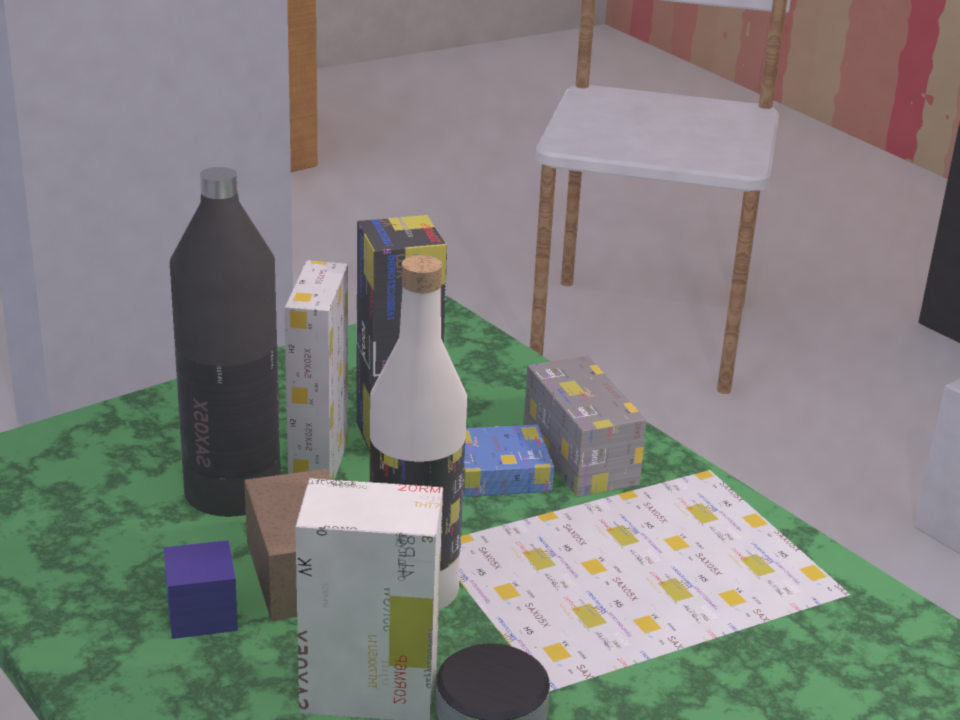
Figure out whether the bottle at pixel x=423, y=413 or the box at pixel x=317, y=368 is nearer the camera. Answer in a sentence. The box at pixel x=317, y=368 and the bottle at pixel x=423, y=413 differ in depth, and the closer of them is the bottle.
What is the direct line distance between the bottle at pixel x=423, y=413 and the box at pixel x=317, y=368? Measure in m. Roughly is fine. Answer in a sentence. From the bottle at pixel x=423, y=413 to the box at pixel x=317, y=368 it is 0.2 metres.
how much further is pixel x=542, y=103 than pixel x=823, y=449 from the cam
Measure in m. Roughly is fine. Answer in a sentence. The camera's distance to pixel x=542, y=103 is greater than its distance to pixel x=823, y=449 by 1.6 metres.
